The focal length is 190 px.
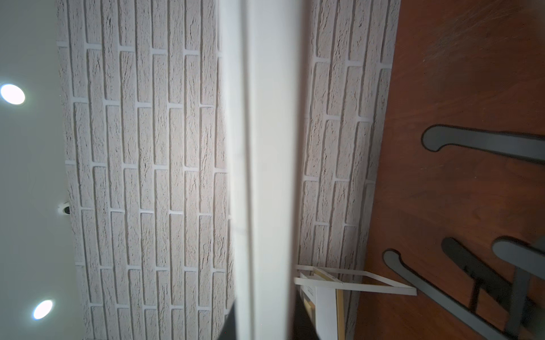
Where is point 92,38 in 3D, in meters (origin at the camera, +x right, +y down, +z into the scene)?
(-0.494, -0.363, 0.537)

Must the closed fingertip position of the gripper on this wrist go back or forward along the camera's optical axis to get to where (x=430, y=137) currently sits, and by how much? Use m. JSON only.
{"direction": "forward", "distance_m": 0.131}

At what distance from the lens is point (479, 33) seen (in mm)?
298

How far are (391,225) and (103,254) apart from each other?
2.862 feet

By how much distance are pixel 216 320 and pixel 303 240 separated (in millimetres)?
412

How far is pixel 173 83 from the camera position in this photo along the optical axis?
1.827 ft

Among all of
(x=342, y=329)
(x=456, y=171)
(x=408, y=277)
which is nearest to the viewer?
(x=408, y=277)

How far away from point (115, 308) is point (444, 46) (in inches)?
44.17

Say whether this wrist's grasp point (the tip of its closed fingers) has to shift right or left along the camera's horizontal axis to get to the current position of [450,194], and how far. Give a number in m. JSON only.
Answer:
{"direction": "right", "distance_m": 0.317}

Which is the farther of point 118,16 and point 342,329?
point 118,16

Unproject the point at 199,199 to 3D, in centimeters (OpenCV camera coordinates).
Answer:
(-21.7, 7.1, 60.8)

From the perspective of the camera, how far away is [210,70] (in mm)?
550

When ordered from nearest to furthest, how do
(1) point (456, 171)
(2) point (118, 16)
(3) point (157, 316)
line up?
(1) point (456, 171)
(2) point (118, 16)
(3) point (157, 316)

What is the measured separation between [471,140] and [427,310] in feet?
1.104

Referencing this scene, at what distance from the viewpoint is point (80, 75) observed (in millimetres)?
552

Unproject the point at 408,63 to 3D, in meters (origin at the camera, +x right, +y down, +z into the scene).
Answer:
(0.334, -0.251, 0.455)

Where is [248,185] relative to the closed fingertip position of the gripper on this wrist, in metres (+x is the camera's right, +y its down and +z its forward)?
(-0.005, -0.048, -0.050)

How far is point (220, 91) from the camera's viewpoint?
0.556 meters

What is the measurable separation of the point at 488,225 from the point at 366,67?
439 mm

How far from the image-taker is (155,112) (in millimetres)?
569

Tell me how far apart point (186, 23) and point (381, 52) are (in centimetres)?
54.4

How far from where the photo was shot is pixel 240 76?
40 millimetres

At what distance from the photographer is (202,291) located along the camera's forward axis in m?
0.658

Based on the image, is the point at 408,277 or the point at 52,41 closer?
the point at 408,277

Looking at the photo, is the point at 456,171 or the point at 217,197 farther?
the point at 217,197

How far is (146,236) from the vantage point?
62.1 cm

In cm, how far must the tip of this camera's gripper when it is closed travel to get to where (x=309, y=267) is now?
58.2
